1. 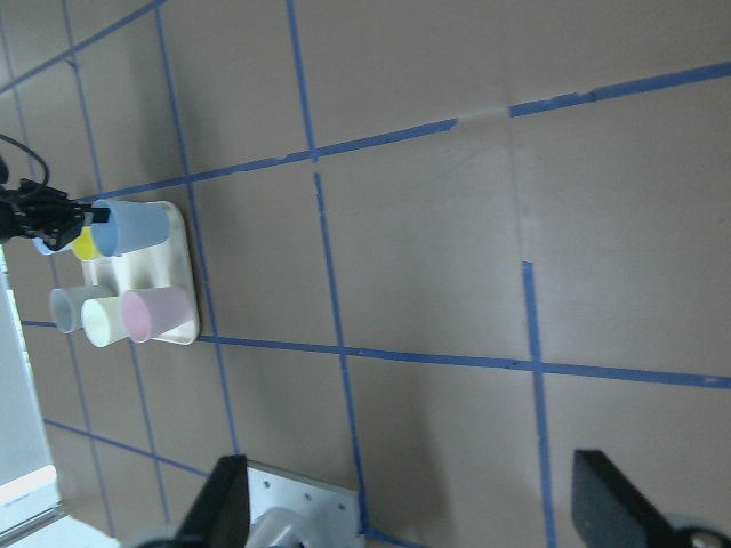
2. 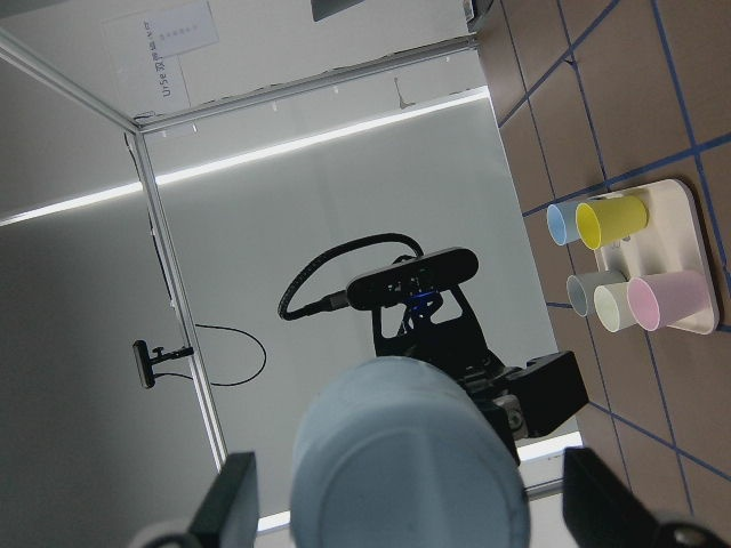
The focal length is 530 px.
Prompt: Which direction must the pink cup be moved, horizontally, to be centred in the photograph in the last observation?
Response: left

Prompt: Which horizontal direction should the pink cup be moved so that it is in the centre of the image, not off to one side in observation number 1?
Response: right

